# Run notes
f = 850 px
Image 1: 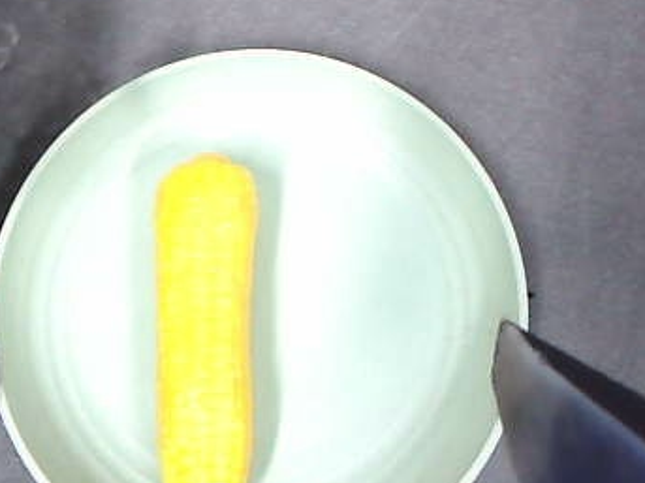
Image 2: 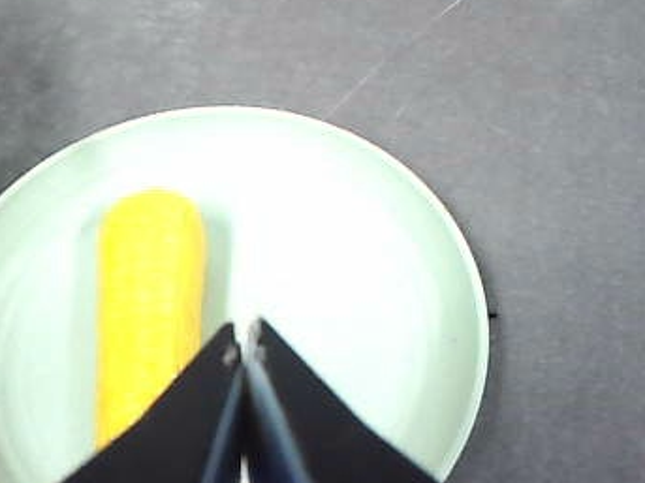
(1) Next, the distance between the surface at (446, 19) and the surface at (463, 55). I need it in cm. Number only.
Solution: 2.8
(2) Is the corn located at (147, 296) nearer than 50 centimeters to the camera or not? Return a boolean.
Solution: True
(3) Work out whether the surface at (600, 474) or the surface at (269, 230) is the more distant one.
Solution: surface at (269, 230)
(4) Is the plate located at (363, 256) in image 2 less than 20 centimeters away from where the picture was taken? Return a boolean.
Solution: False
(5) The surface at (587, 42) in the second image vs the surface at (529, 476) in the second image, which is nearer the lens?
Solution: surface at (529, 476) in the second image
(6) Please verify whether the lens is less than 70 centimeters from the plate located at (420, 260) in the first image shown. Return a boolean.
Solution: True
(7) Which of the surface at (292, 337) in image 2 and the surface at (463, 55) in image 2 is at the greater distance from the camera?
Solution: surface at (463, 55) in image 2
